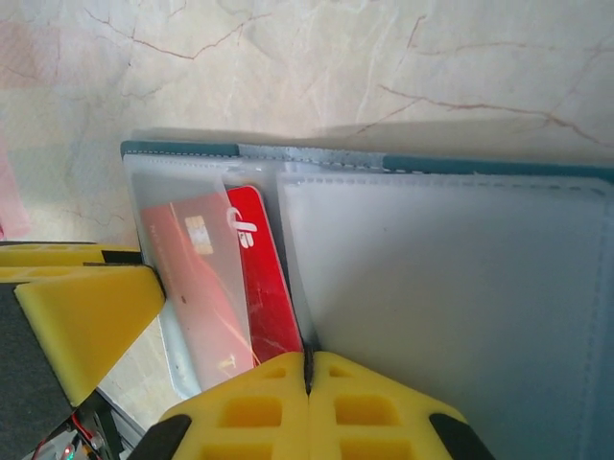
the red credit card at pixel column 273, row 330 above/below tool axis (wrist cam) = 7 mm up
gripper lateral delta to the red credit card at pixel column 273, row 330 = 9 mm left
